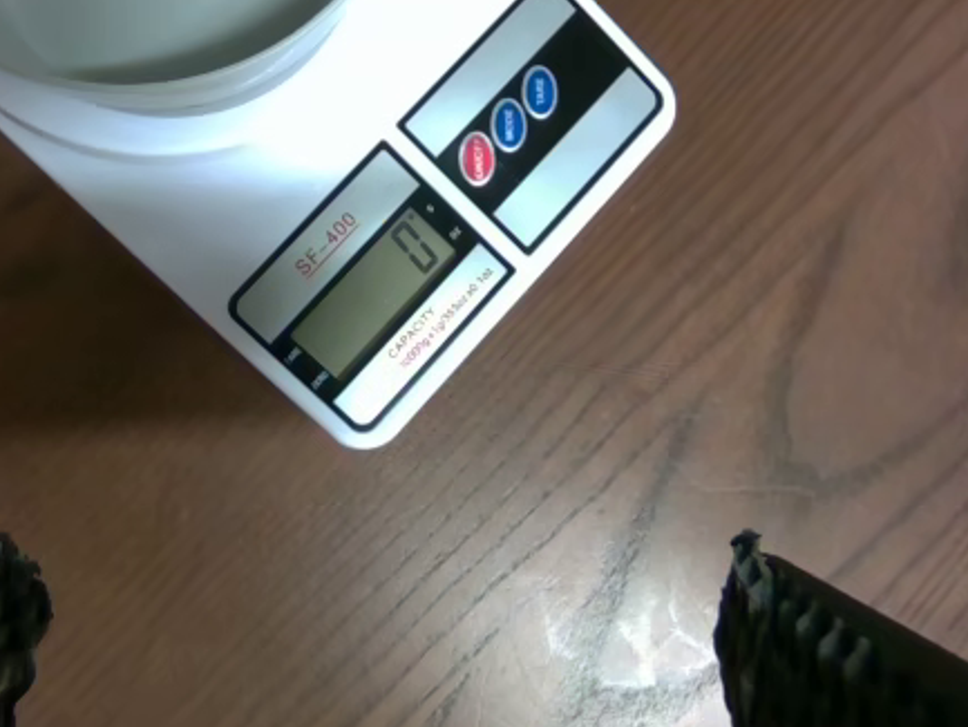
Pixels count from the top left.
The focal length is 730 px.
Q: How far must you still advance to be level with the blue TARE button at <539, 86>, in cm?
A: Moving straight along its axis, the tool tip reaches the level of the blue TARE button at <539, 86> after 16.1 cm.
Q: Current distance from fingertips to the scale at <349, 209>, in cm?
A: The gap from the gripper tips to the scale at <349, 209> is around 13.7 cm.
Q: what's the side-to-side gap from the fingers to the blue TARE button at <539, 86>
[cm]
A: The horizontal offset in the image from the tool tip to the blue TARE button at <539, 86> is 4.6 cm to the right.
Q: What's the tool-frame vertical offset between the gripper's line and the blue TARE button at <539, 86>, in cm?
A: In the eye-in-hand camera, the up/down gap between the gripper's aim and the blue TARE button at <539, 86> is 4.4 cm up.
